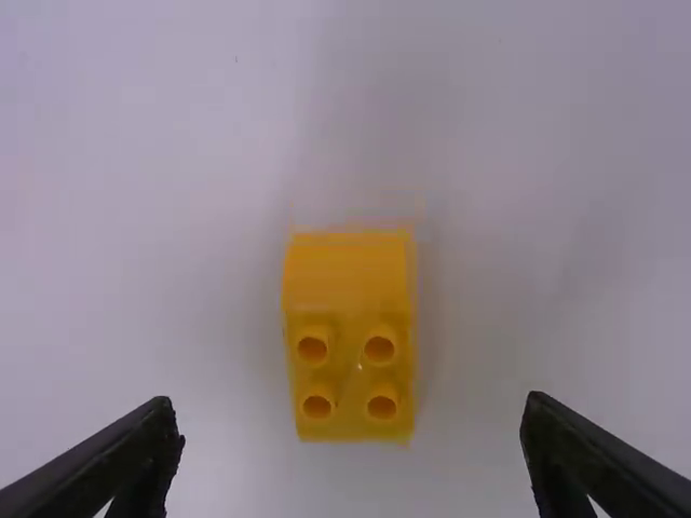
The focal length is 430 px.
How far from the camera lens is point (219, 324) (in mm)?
128

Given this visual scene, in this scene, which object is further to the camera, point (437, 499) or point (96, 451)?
point (437, 499)

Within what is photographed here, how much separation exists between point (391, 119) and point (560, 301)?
67 mm

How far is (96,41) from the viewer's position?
0.109 meters

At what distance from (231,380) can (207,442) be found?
27 millimetres

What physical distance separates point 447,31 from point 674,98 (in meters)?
0.056

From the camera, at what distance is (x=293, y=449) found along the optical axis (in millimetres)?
139

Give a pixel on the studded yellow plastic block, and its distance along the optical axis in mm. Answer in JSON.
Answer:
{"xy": [351, 291], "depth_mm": 98}

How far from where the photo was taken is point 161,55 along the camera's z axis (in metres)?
0.108

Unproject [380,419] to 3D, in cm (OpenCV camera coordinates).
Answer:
(0.8, 3.8, 10.3)

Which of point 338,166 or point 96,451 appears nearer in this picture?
point 96,451

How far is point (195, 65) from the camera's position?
0.108 metres

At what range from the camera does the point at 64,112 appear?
115 millimetres

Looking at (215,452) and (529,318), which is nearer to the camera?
(529,318)

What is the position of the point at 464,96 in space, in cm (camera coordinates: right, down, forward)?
(2.9, -4.1, 10.4)

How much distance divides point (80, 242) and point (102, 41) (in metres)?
0.056

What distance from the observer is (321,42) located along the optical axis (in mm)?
104

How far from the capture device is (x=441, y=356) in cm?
12.4
